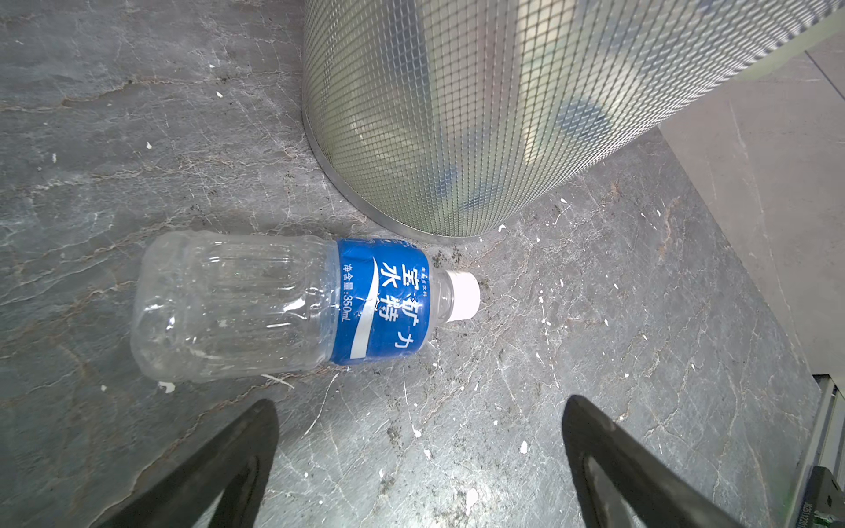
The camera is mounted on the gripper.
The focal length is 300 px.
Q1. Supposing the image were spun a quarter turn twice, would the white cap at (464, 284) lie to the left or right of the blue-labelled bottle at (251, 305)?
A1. left

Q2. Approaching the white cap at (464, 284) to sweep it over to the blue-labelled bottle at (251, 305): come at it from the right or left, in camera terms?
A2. right

